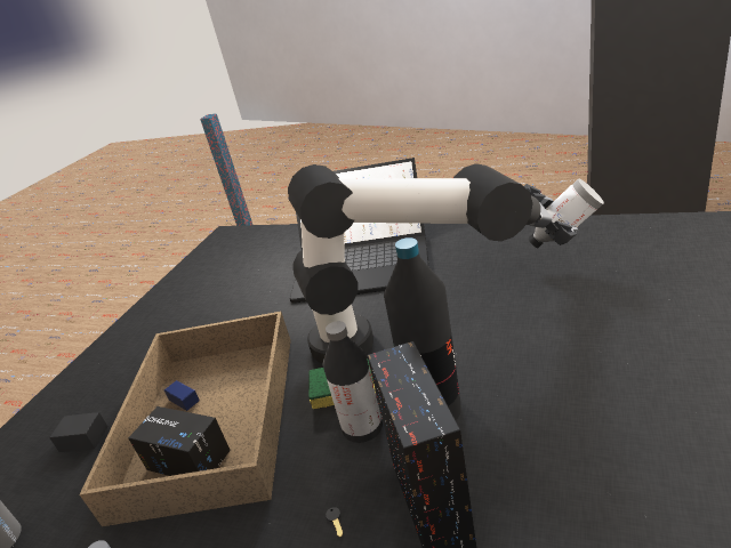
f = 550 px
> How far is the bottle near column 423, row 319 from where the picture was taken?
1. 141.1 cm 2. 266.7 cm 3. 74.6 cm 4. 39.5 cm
3
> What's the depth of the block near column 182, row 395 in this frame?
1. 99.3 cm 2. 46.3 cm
1
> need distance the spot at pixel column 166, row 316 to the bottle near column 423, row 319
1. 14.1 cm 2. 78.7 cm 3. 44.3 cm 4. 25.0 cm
2
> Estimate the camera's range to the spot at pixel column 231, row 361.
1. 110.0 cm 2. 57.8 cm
1
